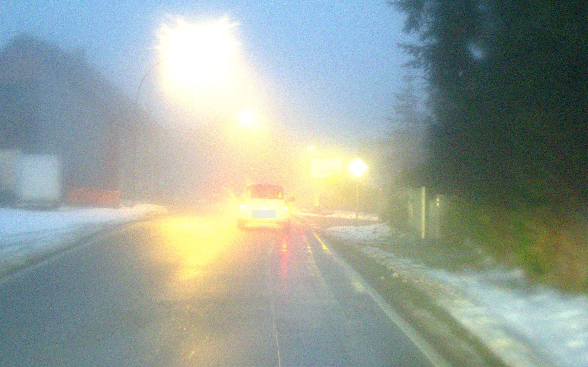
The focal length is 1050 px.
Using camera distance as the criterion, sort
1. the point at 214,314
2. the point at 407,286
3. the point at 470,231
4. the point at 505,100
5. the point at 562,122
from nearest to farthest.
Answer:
the point at 214,314 → the point at 562,122 → the point at 407,286 → the point at 505,100 → the point at 470,231

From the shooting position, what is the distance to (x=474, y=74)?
71.4 ft

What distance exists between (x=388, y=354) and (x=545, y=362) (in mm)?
1297

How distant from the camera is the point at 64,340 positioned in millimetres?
9078

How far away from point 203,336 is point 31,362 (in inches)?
69.7

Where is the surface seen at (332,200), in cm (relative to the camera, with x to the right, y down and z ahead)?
(124, 64, 3206)

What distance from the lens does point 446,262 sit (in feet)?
55.3

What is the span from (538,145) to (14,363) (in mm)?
7139

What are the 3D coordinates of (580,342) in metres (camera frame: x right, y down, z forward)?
(2.43, 1.36, 8.83)

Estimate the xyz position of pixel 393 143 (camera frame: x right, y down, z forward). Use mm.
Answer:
(3094, -1095, 31901)

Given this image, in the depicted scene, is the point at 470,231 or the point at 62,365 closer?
the point at 62,365

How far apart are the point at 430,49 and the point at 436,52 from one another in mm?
129

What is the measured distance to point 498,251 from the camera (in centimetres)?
1566

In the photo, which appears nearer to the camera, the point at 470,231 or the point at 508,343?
the point at 508,343

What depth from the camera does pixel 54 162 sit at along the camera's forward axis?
45.1m

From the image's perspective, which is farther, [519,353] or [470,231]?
[470,231]

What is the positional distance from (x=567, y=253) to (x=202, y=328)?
13.6ft

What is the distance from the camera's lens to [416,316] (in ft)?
36.1

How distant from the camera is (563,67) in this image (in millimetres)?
12687

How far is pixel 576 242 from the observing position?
36.8 feet

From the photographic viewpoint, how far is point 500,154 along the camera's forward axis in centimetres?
1472

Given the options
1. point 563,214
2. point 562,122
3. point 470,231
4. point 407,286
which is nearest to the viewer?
point 563,214

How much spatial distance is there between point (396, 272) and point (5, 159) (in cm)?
3394
